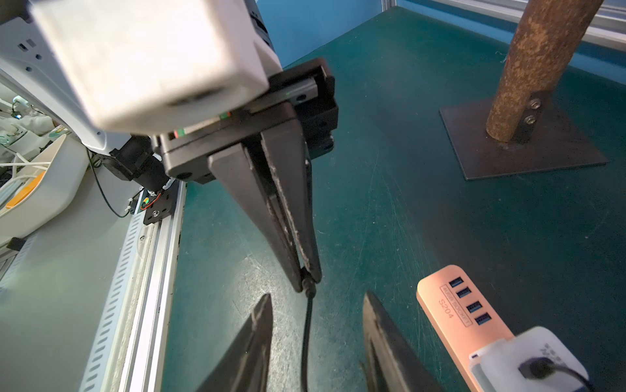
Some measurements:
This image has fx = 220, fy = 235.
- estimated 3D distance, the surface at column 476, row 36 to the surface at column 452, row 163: 34 centimeters.
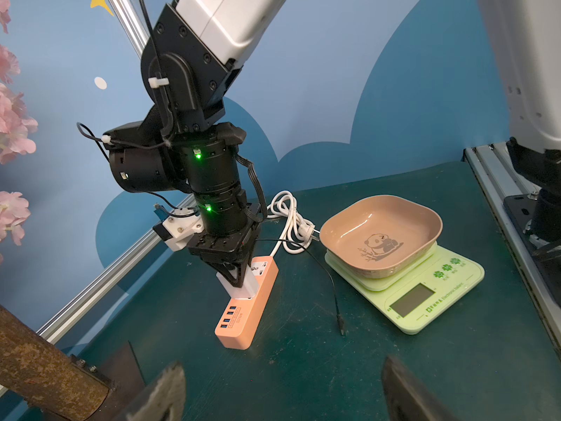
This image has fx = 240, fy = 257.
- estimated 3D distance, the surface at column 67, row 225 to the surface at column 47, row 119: 19 centimeters.
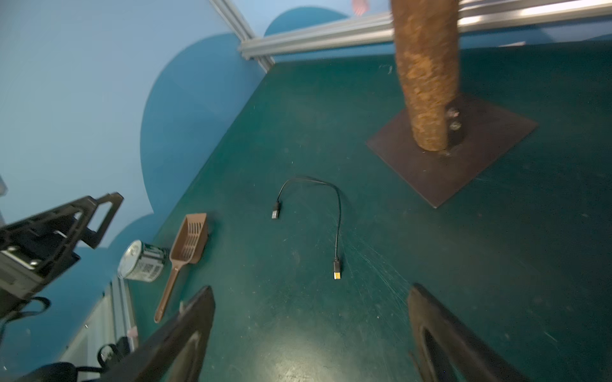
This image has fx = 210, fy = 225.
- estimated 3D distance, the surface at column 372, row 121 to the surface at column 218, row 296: 39 centimeters.
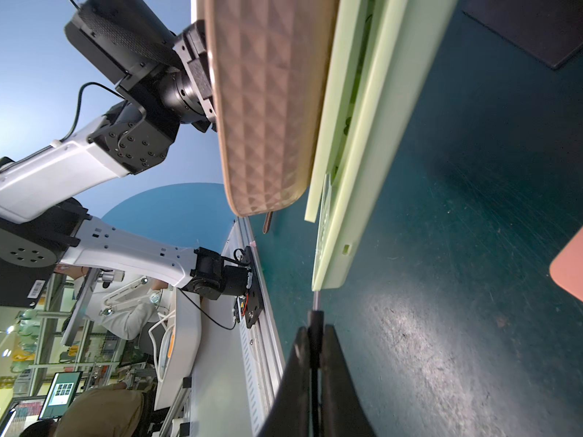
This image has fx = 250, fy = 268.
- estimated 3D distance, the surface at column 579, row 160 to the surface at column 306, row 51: 22 centimeters.
